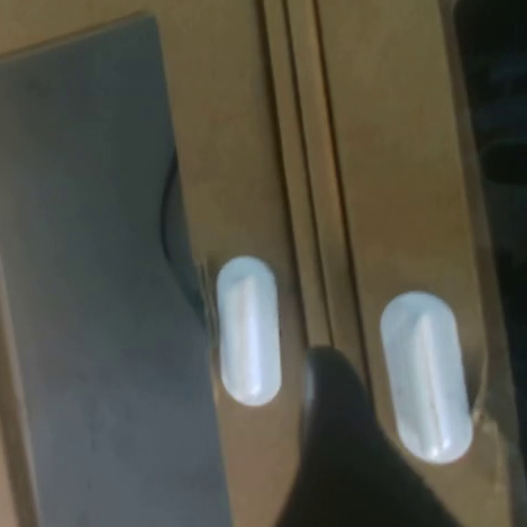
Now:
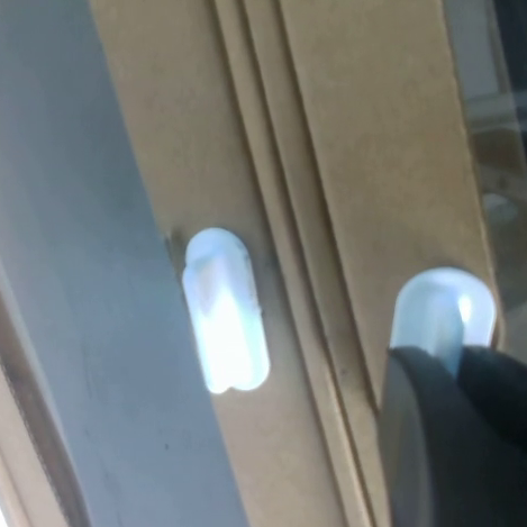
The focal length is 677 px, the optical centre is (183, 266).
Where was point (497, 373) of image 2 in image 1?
on the gripper
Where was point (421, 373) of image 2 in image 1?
on the gripper
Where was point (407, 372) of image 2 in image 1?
on the gripper
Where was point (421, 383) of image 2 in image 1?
on the gripper
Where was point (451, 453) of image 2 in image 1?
on the gripper
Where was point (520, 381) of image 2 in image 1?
on the gripper
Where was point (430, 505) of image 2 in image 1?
on the gripper
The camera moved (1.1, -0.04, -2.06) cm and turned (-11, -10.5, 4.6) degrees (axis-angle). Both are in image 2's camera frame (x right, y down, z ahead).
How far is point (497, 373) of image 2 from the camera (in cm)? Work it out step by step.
In image 1: it moves with the camera, so can't triangulate
Depth by eye ≈ 9.4 cm
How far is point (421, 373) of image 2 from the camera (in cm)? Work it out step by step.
In image 1: it moves with the camera, so can't triangulate
Depth by eye ≈ 9.0 cm
